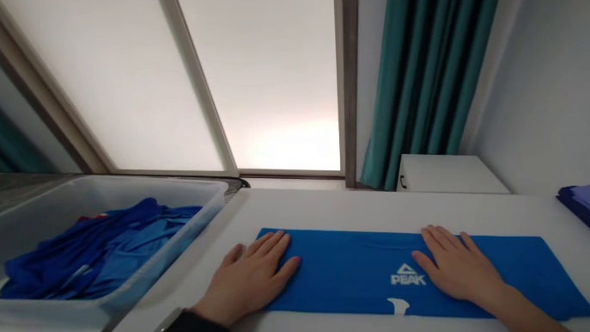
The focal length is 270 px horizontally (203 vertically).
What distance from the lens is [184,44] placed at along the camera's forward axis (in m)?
1.514

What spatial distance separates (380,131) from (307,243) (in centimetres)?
106.8

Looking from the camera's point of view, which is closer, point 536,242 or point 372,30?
point 536,242

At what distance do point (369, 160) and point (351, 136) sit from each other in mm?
214

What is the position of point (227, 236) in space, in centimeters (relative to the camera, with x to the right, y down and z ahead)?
(-11.0, 16.2, 53.6)

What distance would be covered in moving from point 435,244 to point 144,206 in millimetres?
563

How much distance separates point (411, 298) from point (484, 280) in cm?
10.4

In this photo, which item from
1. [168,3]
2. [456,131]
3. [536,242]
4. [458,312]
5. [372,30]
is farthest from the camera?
[168,3]

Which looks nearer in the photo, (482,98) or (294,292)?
(294,292)

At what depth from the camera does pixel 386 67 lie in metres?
1.112

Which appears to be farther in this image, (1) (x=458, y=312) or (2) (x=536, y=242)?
(2) (x=536, y=242)

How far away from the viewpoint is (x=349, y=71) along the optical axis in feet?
4.257

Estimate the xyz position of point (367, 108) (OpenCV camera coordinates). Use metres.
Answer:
(0.373, -0.399, 1.351)

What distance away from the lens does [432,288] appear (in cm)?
35.3

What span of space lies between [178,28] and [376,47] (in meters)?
0.966

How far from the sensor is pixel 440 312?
1.040 feet

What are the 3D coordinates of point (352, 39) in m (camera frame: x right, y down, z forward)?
(0.257, -0.771, 1.173)

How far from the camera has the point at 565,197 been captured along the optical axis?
0.470 metres

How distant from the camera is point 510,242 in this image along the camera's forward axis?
39.1cm

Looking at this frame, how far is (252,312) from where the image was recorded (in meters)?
0.364

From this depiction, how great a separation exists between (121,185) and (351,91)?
1.092 meters

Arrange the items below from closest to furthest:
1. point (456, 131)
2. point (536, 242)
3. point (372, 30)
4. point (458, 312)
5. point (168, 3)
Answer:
point (458, 312) → point (536, 242) → point (372, 30) → point (456, 131) → point (168, 3)

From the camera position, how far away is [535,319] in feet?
0.849
